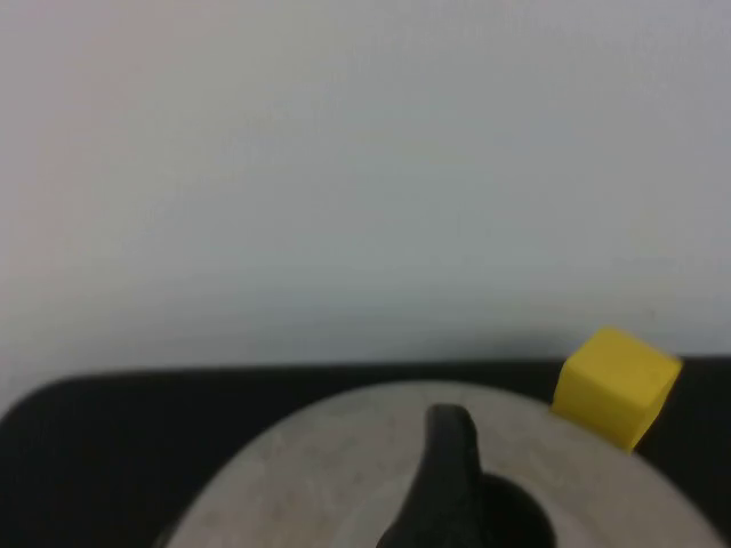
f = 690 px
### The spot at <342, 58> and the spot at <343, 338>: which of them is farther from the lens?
The spot at <343, 338>

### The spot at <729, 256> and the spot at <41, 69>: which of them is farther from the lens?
The spot at <729, 256>

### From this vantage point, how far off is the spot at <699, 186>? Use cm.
About 30.5 cm

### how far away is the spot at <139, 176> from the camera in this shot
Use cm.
About 29.6 cm

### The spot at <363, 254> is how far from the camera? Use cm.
About 32.2 cm

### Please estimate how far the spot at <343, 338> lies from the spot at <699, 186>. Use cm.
About 17.9 cm

